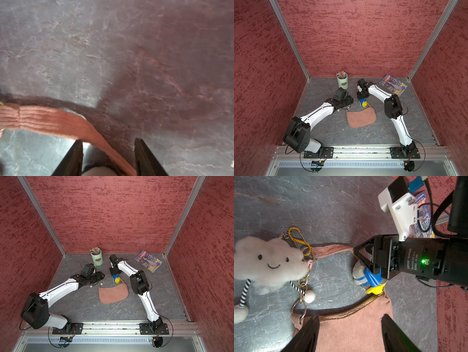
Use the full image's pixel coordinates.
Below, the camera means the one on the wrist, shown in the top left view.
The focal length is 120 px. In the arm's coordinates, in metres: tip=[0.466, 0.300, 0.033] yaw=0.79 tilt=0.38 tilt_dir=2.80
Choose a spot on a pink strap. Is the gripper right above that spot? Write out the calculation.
Pink strap: at (49, 119)
Spot straight below the gripper: (111, 133)
Error right in the image ~ -0.056 m
Error up in the image ~ 0.012 m
Image right, in the arm's axes = (cos(yaw), sin(yaw)) = (cos(0.79), sin(0.79)) = (0.704, 0.710)
Image up, in the arm's axes = (-sin(yaw), cos(yaw)) = (-0.710, 0.704)
Move = error right * image right + error up * image up = -0.056 * (0.704, 0.710) + 0.012 * (-0.710, 0.704) = (-0.048, -0.031) m
Target = tip + move = (0.466, 0.300) + (-0.048, -0.031) = (0.418, 0.269) m
Distance to move = sqrt((-0.048)**2 + (-0.031)**2) = 0.057 m
Lined up (within 0.02 m)? 0.057 >= 0.02, so no
